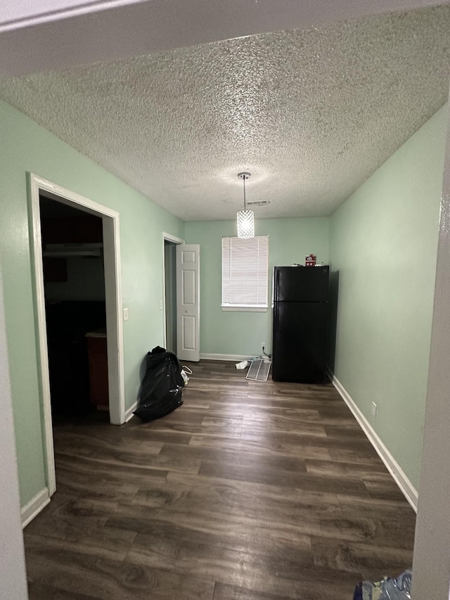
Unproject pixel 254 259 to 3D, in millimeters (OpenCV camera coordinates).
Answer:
(495, -680, 4039)

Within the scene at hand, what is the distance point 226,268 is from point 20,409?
3222mm

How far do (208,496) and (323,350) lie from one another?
7.60 feet

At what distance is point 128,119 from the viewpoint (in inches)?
56.9

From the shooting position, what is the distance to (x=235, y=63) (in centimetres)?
106

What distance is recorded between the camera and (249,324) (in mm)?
4141

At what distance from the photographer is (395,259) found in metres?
1.80

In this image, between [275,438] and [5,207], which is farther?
[275,438]

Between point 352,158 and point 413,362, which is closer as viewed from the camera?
point 413,362

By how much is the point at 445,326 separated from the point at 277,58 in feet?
4.07

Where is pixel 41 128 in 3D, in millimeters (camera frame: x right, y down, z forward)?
(-1150, -1077, 1495)

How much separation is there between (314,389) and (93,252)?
3223mm

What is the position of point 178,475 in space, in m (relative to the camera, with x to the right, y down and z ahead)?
(-0.34, 1.29, 1.75)

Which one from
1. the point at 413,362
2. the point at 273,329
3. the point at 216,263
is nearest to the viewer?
the point at 413,362

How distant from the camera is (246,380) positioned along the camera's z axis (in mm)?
3414

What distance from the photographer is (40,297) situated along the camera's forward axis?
1.51 m

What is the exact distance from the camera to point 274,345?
11.0 feet

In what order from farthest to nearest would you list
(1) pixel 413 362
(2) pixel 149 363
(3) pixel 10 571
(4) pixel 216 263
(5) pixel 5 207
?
(4) pixel 216 263, (2) pixel 149 363, (1) pixel 413 362, (5) pixel 5 207, (3) pixel 10 571

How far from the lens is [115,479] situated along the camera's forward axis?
1724 millimetres

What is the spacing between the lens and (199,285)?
4.08m

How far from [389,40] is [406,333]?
1.56 metres

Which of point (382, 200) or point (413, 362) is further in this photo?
point (382, 200)

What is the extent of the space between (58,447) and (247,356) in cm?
282
